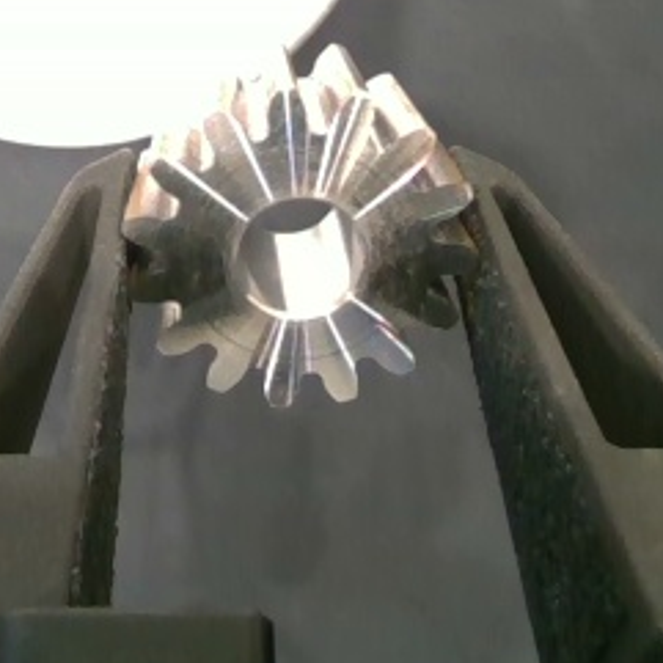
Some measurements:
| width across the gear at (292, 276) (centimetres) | 4.1 |
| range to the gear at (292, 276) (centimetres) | 11.0 |
